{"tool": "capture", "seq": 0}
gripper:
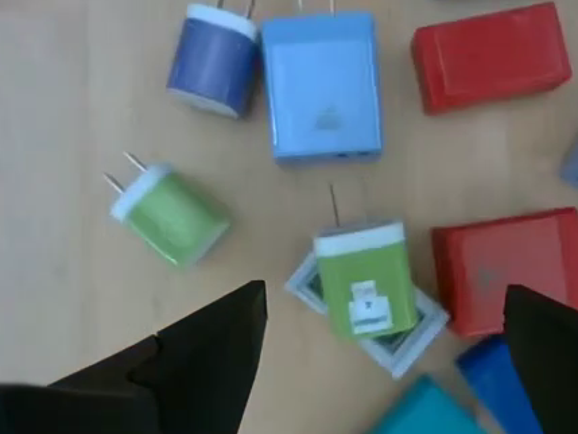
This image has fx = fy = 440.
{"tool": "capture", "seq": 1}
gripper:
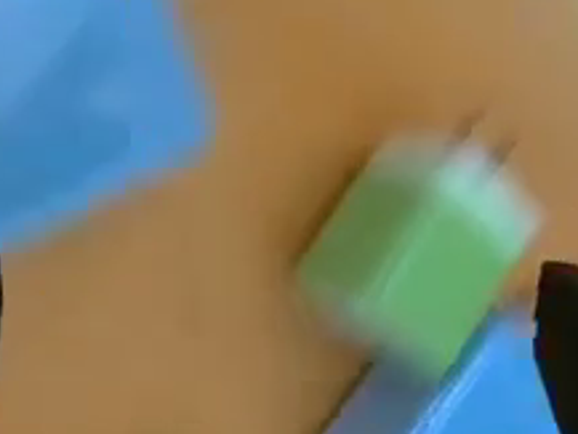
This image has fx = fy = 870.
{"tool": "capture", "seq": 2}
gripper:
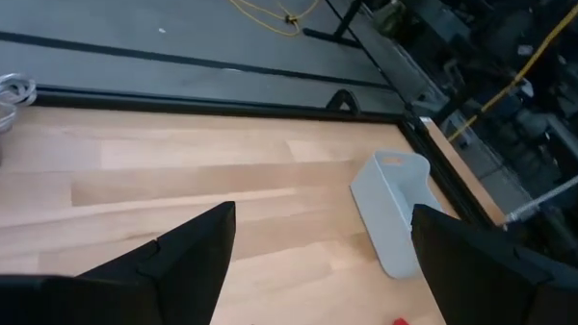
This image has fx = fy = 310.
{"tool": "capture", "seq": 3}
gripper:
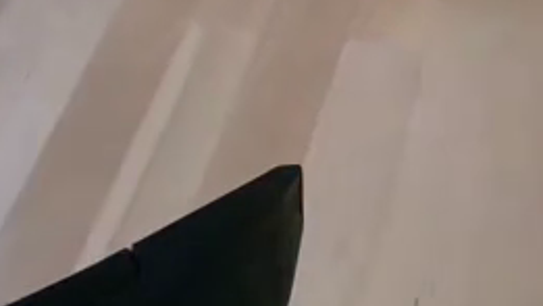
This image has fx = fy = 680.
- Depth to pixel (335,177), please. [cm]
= 34.9
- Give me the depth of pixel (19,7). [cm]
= 44.3
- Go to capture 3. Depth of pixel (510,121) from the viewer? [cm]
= 33.6
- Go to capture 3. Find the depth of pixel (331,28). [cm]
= 38.4
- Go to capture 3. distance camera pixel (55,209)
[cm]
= 38.1
